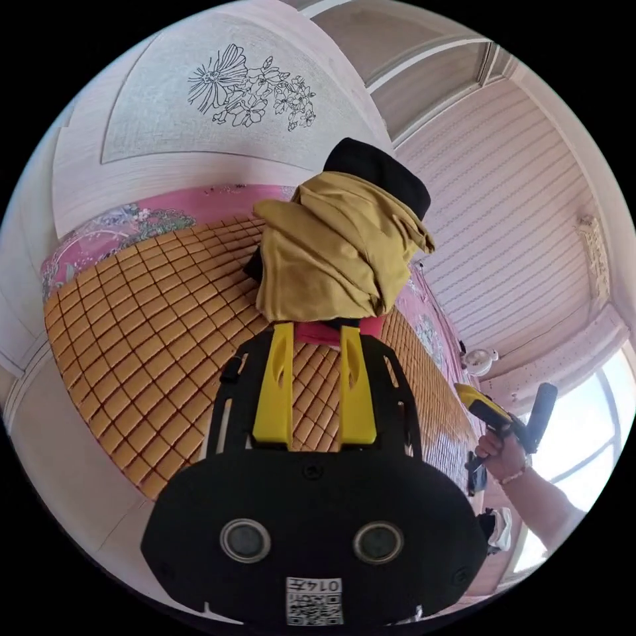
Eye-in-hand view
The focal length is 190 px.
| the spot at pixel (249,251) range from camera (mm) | 289 |
